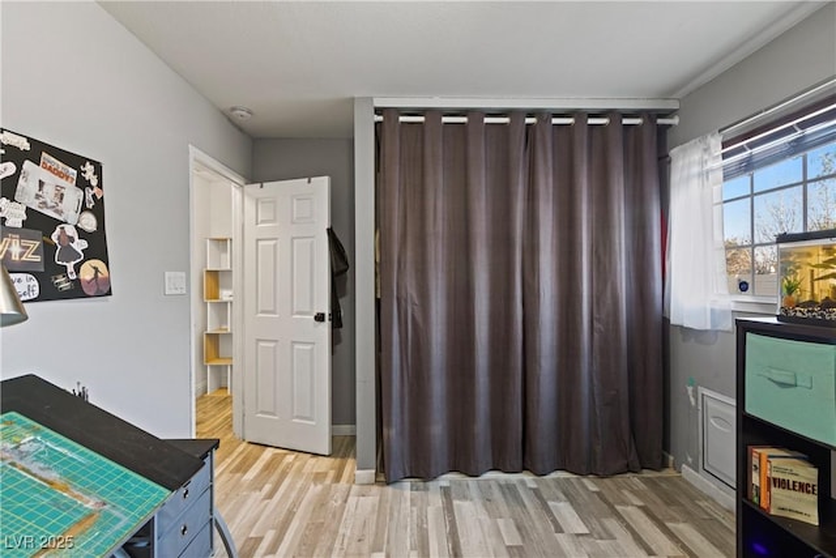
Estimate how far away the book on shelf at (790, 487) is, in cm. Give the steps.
Endpoints: (794, 458), (794, 520)
Real size ~ 24.2 cm
Size in the image = 520 - 458 = 62 px
Focal length ~ 420 px
Depth = focal length * real size / size in the image = 420 * 24.2 / 62 = 163.9 cm
